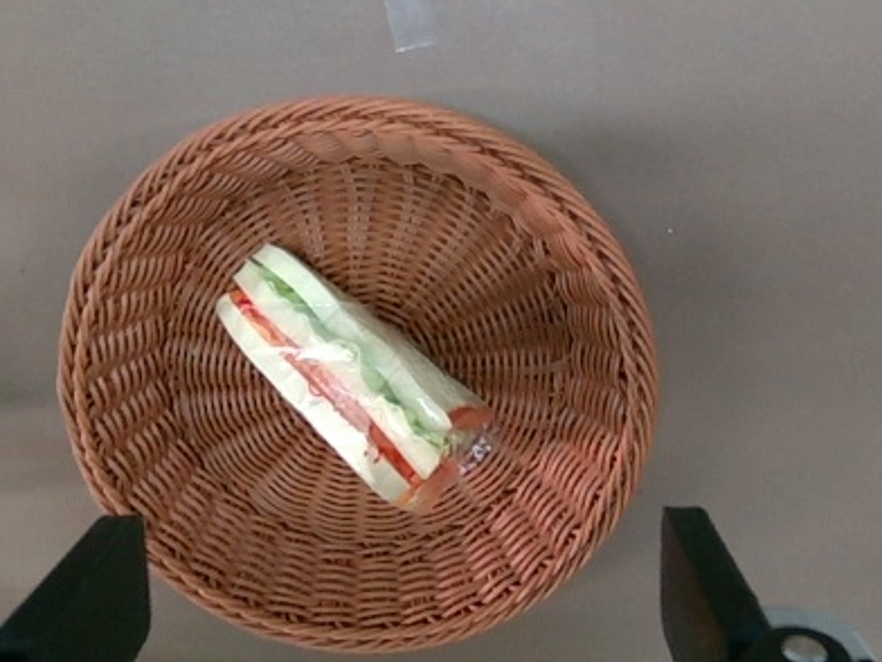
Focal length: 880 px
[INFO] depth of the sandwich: 39 cm
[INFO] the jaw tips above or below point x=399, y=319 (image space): below
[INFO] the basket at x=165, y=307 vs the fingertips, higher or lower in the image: higher
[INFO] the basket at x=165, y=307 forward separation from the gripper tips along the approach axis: 30 cm
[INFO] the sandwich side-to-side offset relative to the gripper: left: 4 cm
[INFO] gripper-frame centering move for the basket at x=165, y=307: left: 15 cm and down: 5 cm
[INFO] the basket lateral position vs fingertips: left: 15 cm
